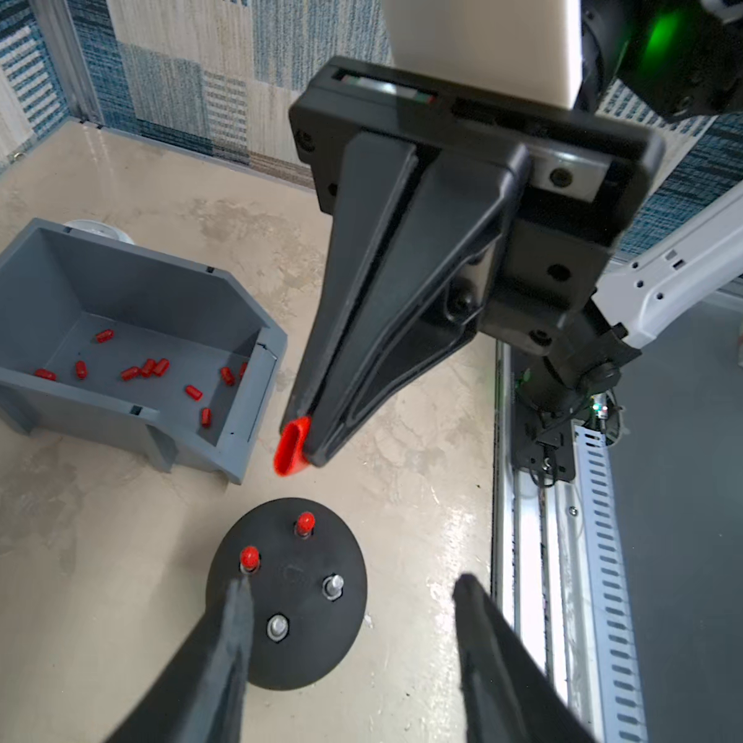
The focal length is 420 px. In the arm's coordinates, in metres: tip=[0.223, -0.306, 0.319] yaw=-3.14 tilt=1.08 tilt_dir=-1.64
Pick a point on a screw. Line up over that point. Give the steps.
Screw: pixel (278, 625)
Spot straight below the gripper: (316, 643)
Error right in the image ≈ -0.025 m
Error up in the image ≈ 0.009 m
Image right, in the arm's axes = (cos(yaw), sin(yaw)) = (cos(-3.14), sin(-3.14)) = (-1.000, -0.002)
Image up, in the arm's axes = (-sin(yaw), cos(yaw)) = (0.002, -1.000)
Move = error right × image right + error up × image up = -0.025 × (-1.000, -0.002) + 0.009 × (0.002, -1.000) = (0.025, -0.009) m
Target = tip + move = (0.223, -0.306) + (0.025, -0.009) = (0.248, -0.315) m
Distance to move = √(0.025² + (-0.009)²) = 0.027 m
Lined up already (within 0.02 m)? 0.027 ≥ 0.02, so no
